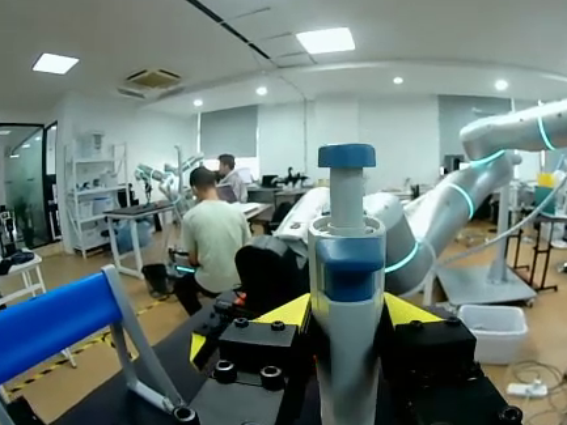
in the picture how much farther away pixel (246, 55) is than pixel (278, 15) 1.00 meters
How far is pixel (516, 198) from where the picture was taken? 3.62 meters
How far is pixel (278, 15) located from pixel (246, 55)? 1.09 meters
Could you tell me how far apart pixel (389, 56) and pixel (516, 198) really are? 3.34 meters
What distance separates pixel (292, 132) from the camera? 5.49 meters
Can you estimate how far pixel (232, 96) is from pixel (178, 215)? 2.92 meters
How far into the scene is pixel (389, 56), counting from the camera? 3.14 meters
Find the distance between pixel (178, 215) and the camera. 2.89 meters
